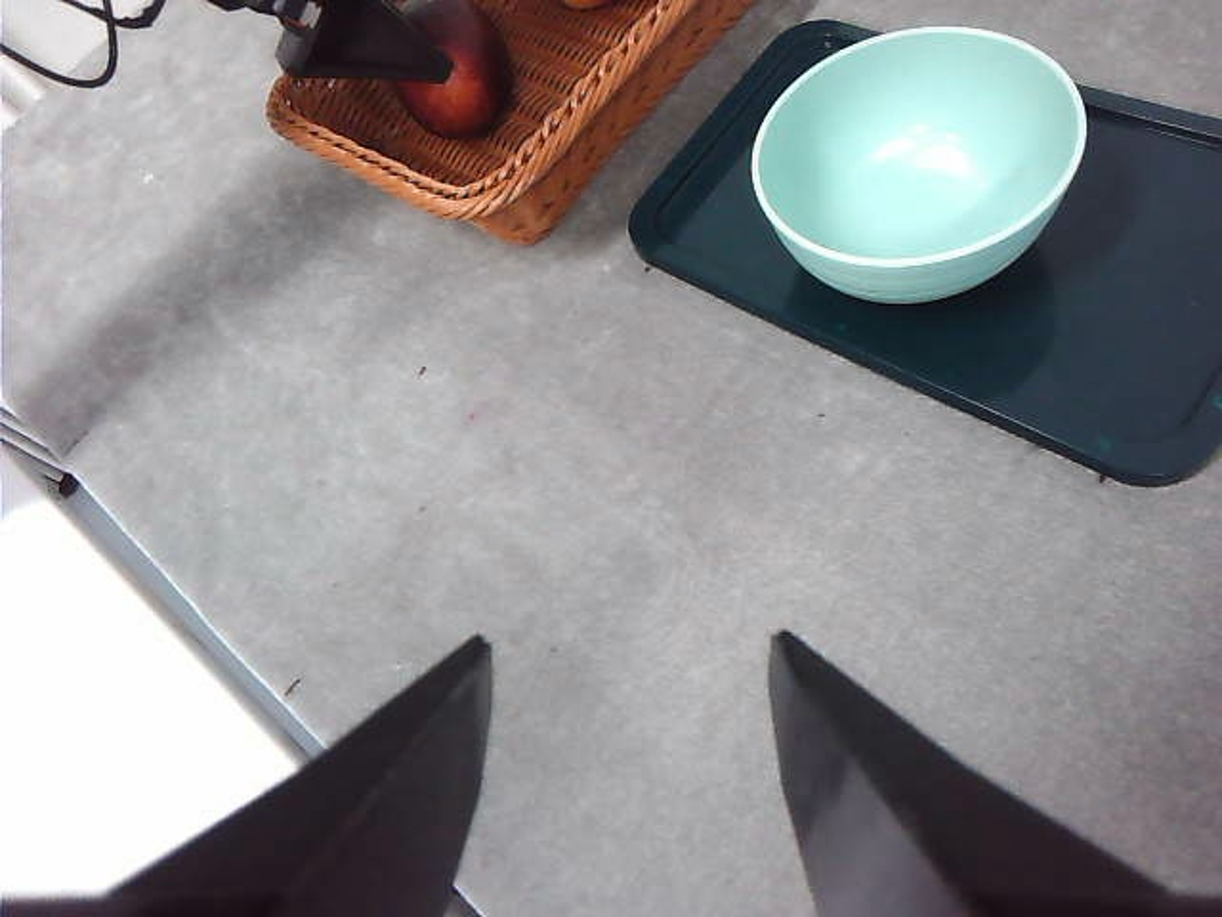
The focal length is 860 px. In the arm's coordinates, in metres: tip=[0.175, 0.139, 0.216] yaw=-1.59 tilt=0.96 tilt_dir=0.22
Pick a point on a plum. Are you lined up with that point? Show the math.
Plum: at (463, 79)
Where the gripper would land, going straight down: (820, 848)
Error right in the picture ~ -0.132 m
Error up in the picture ~ 0.360 m
Picture right, in the arm's axes = (cos(yaw), sin(yaw)) = (cos(-1.59), sin(-1.59)) = (-0.019, -1.000)
Picture up, in the arm's axes = (-sin(yaw), cos(yaw)) = (1.000, -0.019)
Move = error right * picture right + error up * picture up = -0.132 * (-0.019, -1.000) + 0.360 * (1.000, -0.019) = (0.363, 0.125) m
Target = tip + move = (0.175, 0.139) + (0.363, 0.125) = (0.538, 0.264) m
Length of the move = sqrt(0.363**2 + 0.125**2) = 0.384 m
Lined up (within 0.02 m)? 0.384 >= 0.02, so no
